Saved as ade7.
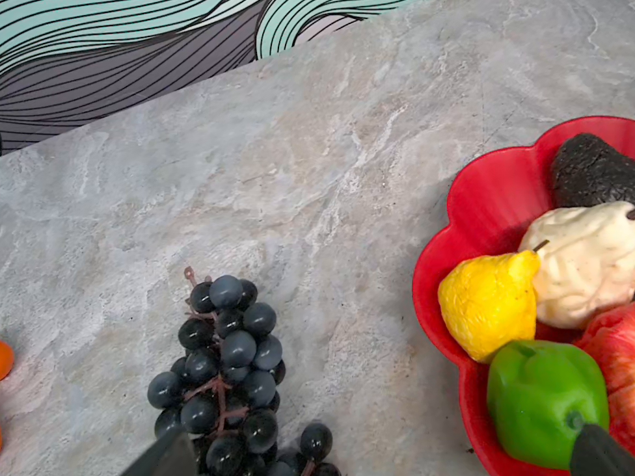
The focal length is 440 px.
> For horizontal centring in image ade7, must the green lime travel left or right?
Left
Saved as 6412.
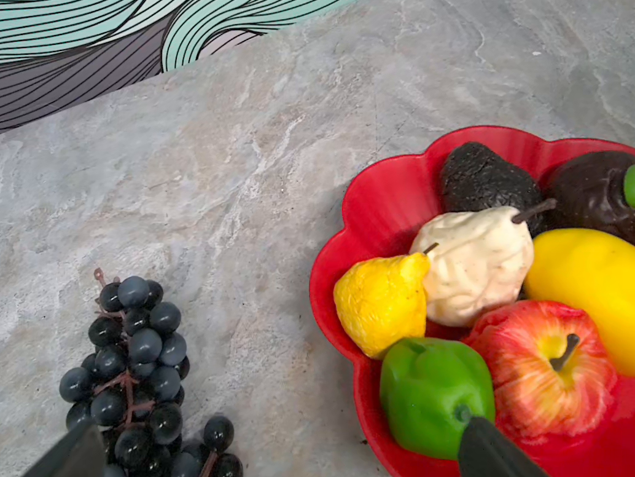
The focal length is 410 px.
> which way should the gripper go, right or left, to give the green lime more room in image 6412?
Left
